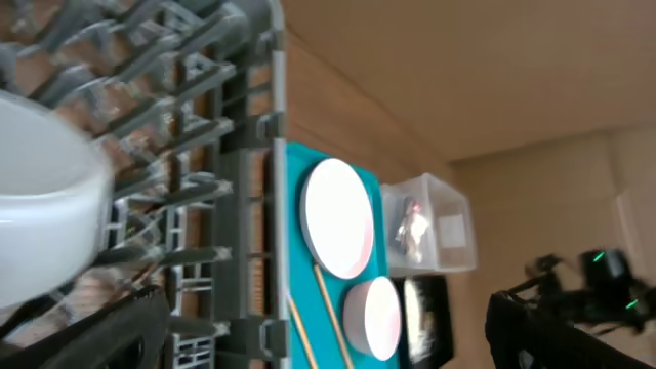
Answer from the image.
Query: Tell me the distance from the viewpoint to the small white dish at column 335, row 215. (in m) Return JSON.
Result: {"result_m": 0.533}
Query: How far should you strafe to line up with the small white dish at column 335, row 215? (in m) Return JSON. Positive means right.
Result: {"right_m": 0.010}
